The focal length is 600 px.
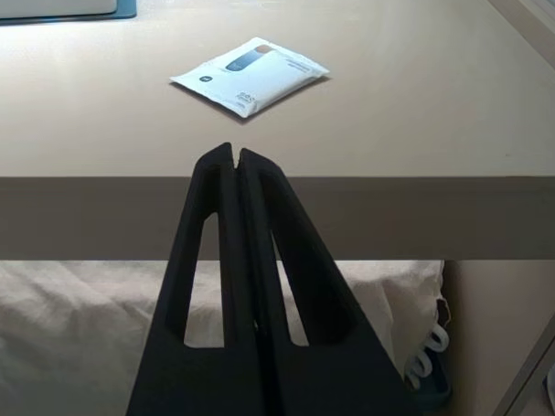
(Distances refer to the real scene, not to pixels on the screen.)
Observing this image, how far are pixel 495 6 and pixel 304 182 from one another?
41.6cm

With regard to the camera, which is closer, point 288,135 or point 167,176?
point 167,176

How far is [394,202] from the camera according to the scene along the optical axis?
0.486 metres

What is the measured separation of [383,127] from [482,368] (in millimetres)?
401

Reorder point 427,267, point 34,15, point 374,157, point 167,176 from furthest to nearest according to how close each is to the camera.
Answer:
point 427,267
point 34,15
point 374,157
point 167,176

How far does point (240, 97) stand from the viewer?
53.0cm

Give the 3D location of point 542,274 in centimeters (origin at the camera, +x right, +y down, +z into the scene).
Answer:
(25.9, 6.6, 64.1)

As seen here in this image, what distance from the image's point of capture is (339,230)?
50.2 centimetres

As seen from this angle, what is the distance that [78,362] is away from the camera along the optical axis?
758 mm

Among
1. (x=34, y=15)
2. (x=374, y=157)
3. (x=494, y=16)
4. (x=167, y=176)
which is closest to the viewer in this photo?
(x=167, y=176)

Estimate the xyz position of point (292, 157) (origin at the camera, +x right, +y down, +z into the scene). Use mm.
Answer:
(10, -40, 478)

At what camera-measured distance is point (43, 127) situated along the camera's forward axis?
1.583ft

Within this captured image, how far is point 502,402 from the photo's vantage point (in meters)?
0.742

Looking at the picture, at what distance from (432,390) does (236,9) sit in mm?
566

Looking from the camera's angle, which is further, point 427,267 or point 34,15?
point 427,267

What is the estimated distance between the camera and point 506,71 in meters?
0.614

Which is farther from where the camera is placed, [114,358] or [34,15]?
[114,358]

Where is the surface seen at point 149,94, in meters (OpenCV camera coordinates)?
(-0.118, -0.104, 0.536)

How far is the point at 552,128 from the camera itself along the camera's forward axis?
0.540 m

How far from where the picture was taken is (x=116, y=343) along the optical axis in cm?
75.0

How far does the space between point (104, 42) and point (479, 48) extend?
1.272ft

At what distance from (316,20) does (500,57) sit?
193mm

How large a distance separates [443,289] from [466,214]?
376 millimetres
